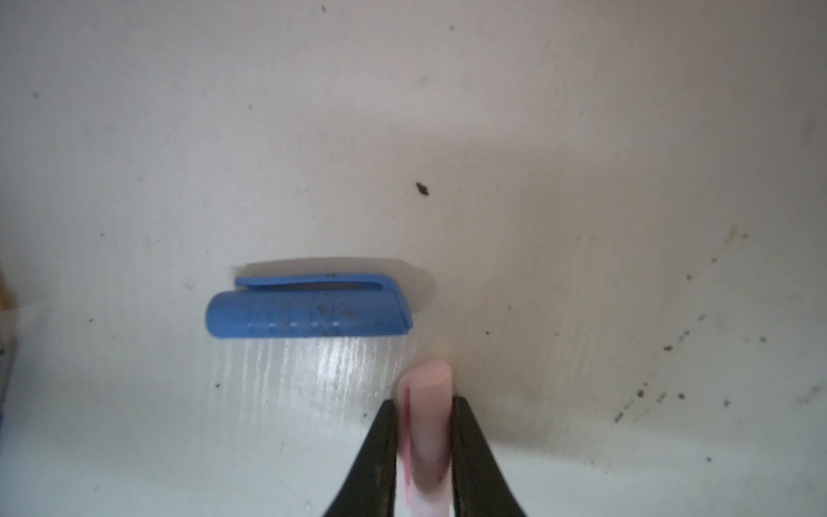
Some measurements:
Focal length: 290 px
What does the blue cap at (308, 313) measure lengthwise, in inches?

2.2 in

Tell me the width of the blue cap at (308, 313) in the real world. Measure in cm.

1.7 cm

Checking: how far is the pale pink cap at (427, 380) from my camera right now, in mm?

92 mm

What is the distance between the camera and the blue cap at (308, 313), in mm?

82 mm

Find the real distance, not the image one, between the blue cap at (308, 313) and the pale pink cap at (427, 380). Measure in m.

0.042 m

